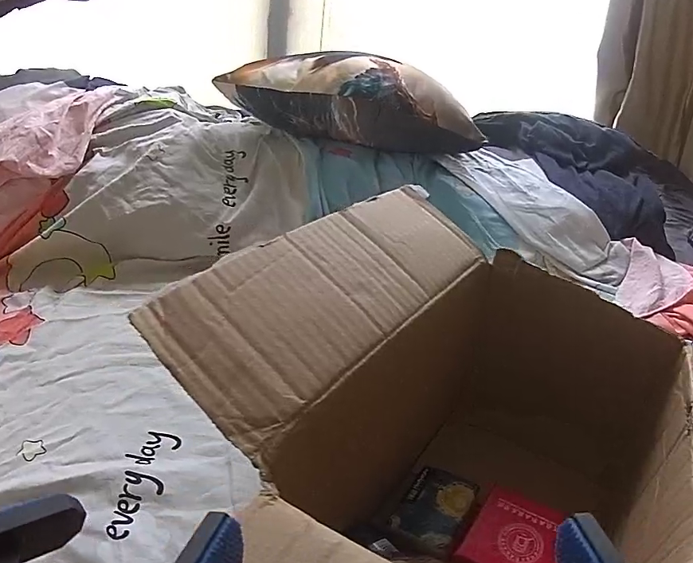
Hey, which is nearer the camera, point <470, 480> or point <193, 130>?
point <470, 480>
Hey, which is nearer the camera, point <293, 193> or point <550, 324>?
point <550, 324>
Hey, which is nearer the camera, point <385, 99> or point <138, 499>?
point <138, 499>
